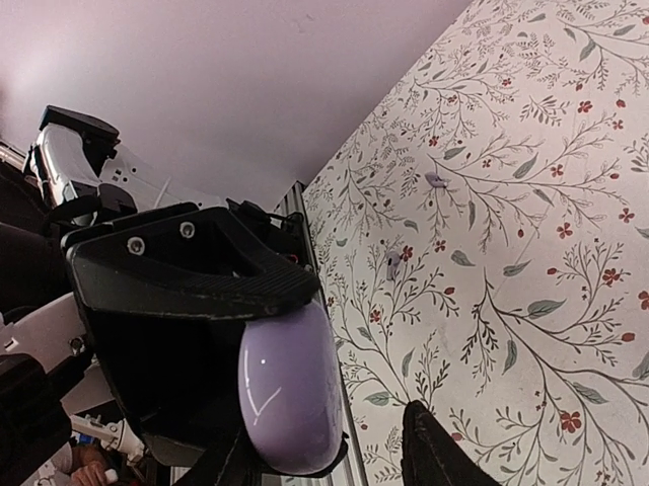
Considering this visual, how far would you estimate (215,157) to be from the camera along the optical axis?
697 mm

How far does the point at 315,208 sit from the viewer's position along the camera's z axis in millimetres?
620

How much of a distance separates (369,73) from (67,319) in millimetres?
670

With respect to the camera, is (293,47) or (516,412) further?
(293,47)

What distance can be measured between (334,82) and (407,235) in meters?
0.405

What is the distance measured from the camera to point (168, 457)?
0.107 metres

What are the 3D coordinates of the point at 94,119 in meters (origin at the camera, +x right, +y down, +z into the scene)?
(-0.316, -0.166, 0.382)

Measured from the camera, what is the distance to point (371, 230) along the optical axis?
452 mm

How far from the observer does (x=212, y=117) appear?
64.7cm

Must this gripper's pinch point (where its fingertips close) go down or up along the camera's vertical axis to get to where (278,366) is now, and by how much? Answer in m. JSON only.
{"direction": "up", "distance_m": 0.023}

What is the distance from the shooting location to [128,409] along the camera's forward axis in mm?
108

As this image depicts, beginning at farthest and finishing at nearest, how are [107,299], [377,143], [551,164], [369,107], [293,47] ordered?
[369,107]
[293,47]
[377,143]
[551,164]
[107,299]

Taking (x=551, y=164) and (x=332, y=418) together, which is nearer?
(x=332, y=418)

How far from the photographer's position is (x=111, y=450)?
0.786 meters

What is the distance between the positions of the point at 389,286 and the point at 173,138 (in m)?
0.547

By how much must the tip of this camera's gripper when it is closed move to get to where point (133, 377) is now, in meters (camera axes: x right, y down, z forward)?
(-0.074, 0.000, 0.018)

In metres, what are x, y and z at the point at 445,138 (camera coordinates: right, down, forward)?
(0.154, -0.131, 0.410)

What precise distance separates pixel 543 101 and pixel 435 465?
1.221 ft

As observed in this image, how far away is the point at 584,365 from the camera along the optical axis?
0.578ft

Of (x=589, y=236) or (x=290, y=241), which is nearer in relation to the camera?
(x=589, y=236)

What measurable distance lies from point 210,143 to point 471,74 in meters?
0.516

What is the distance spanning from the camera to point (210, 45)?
56.0 cm

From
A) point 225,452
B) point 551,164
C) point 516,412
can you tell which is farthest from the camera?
point 551,164

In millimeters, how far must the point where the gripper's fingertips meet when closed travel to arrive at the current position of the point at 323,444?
17

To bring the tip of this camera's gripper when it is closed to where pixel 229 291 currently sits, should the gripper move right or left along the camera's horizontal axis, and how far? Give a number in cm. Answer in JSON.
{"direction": "left", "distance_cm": 2.5}

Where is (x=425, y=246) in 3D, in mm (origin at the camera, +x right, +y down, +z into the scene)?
(106, 6, 357)

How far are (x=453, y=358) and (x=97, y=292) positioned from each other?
0.265 m
